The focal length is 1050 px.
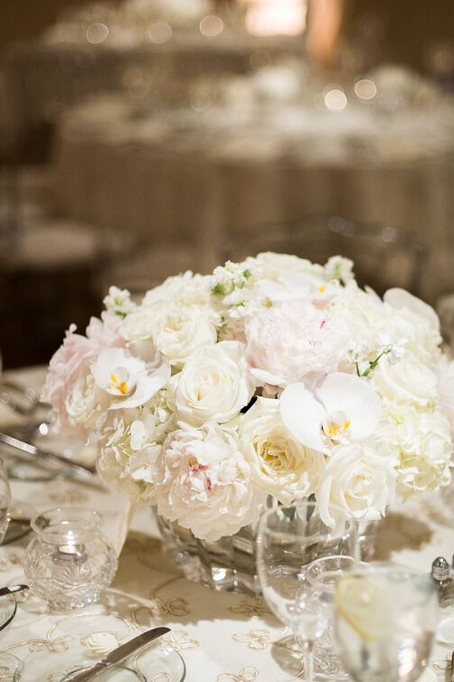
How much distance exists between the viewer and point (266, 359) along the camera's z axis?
116cm

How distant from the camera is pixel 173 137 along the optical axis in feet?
12.9

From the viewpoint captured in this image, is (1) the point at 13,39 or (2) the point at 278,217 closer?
(2) the point at 278,217

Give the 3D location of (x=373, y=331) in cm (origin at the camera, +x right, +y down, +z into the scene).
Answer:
(17, -1, 124)

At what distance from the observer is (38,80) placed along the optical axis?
245 inches

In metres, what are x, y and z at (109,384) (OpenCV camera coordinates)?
(-0.13, 0.05, 1.19)

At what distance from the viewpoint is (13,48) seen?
20.5 feet

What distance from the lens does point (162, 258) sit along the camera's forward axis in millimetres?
3857

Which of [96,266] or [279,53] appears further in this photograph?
[279,53]

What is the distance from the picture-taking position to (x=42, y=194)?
5.06 metres

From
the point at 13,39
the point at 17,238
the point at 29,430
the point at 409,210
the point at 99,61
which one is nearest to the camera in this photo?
the point at 29,430

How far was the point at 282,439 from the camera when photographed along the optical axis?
1.11 m

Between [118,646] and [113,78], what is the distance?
17.9 feet

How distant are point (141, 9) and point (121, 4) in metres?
1.87

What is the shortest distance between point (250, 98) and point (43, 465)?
299 centimetres

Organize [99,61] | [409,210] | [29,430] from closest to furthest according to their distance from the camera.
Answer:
[29,430] → [409,210] → [99,61]

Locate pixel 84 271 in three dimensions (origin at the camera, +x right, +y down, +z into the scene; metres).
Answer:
(-0.66, -0.32, 4.92)

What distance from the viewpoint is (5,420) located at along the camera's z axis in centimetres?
183

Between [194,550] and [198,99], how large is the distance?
3385mm

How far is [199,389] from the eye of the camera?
115 centimetres

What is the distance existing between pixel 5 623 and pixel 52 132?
5566mm

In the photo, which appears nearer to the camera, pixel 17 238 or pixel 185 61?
pixel 17 238

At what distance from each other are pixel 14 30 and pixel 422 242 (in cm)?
529
